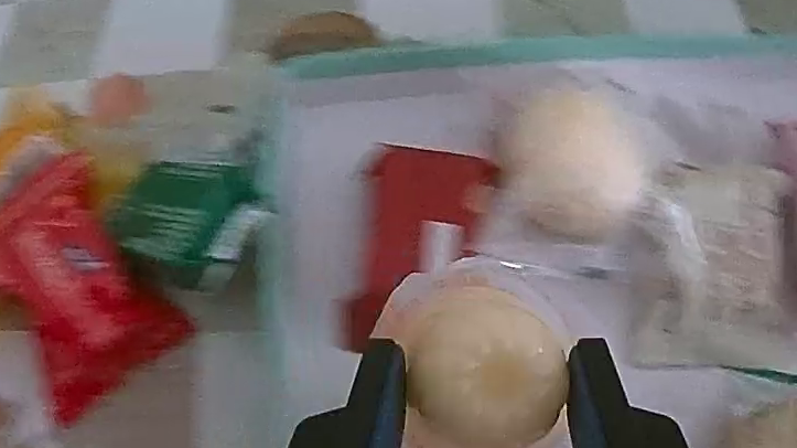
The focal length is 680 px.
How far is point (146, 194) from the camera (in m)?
0.231
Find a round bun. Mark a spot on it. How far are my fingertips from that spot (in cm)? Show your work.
Where the fingertips would meet: pixel (478, 363), depth ~ 13.1 cm
Round bun: pixel (484, 365), depth ~ 11.2 cm
Ahead = object depth - fingertip depth = 11.2 - 13.1 = -1.9 cm
Right of the fingertips ~ 0.1 cm
Down from the fingertips ~ -0.4 cm
Straight-line distance = sqrt(ahead**2 + right**2 + down**2) = sqrt((-1.9)**2 + 0.1**2 + (-0.4)**2) = 1.9 cm
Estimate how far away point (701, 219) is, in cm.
25.7
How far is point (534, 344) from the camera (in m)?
0.115
